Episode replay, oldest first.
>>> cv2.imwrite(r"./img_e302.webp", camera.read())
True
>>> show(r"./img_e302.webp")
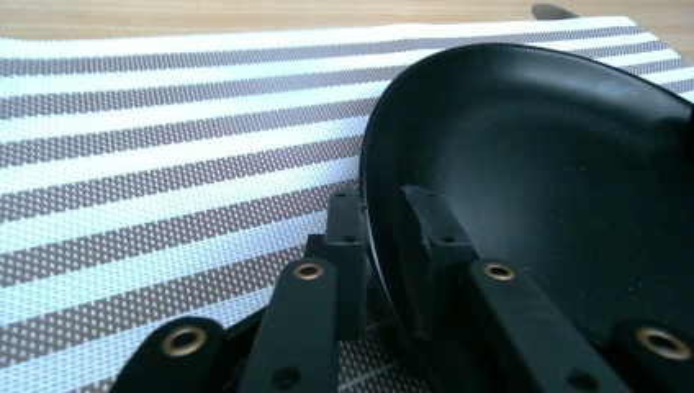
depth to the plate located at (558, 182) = 16.2 cm
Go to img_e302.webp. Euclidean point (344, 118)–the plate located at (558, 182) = 10.3 cm
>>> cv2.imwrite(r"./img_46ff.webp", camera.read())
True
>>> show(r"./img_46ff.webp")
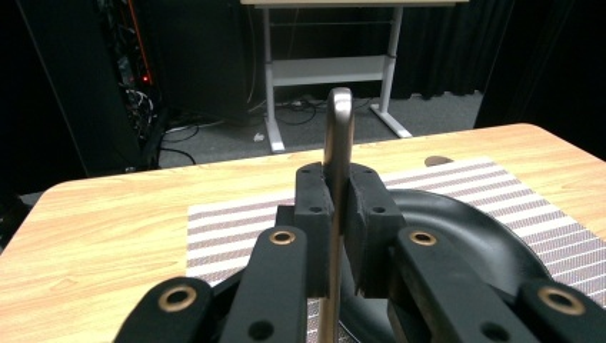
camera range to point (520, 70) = 124.9 cm
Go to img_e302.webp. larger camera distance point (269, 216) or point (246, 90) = point (246, 90)
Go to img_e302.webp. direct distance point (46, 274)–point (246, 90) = 10.2 cm
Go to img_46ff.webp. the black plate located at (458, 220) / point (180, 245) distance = 30.6 cm
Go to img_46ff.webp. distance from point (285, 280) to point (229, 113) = 168.5 cm
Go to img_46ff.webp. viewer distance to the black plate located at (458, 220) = 34.5 cm
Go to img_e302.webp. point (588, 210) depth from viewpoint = 15.4 cm
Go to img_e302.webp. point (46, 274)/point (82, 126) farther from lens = point (82, 126)
